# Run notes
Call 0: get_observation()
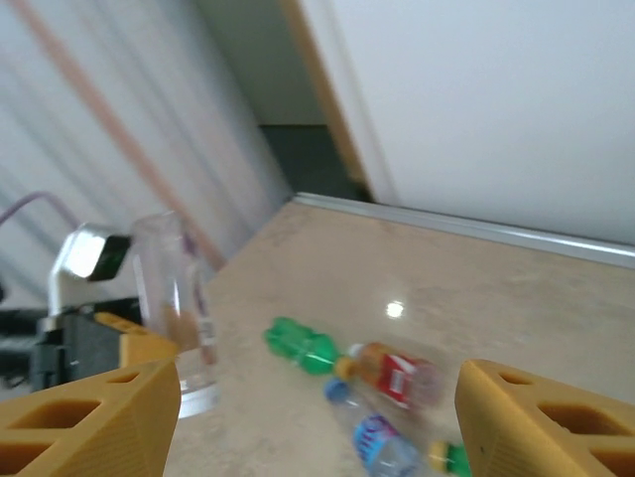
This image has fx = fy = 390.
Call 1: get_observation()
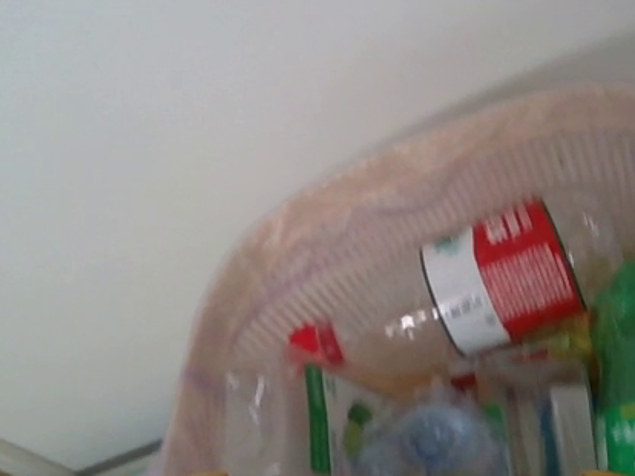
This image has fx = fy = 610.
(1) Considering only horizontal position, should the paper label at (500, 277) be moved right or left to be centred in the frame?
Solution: Left.
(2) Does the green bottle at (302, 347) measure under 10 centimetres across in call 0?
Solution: Yes.
